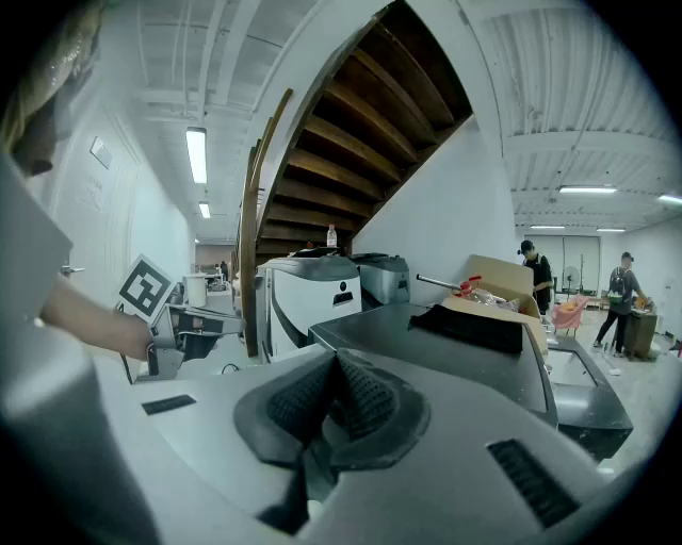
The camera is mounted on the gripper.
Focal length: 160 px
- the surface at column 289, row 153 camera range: 93 centimetres.
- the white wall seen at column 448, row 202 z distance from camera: 128 centimetres.
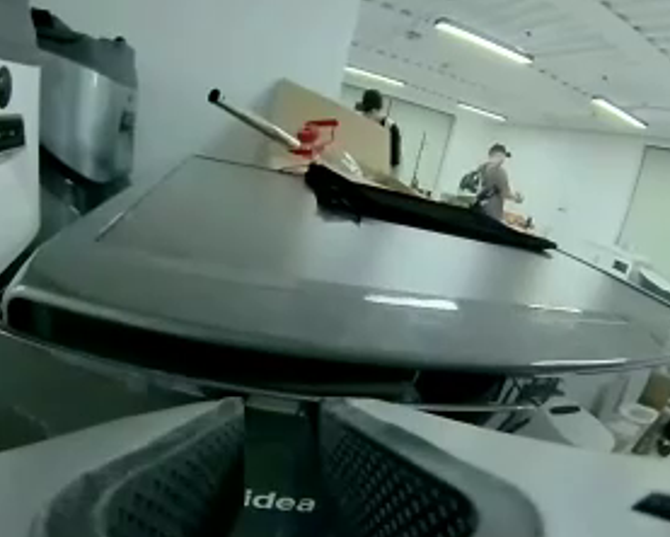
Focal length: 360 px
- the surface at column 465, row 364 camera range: 15 centimetres.
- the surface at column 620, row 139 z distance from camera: 454 centimetres.
